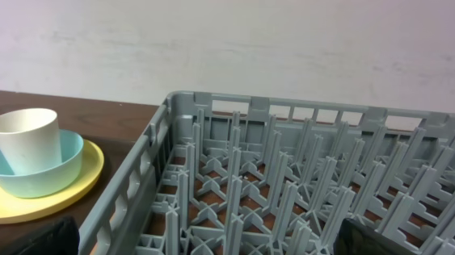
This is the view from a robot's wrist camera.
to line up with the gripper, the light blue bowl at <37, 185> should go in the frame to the right.
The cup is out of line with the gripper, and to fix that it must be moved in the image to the right.
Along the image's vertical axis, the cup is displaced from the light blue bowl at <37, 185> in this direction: up.
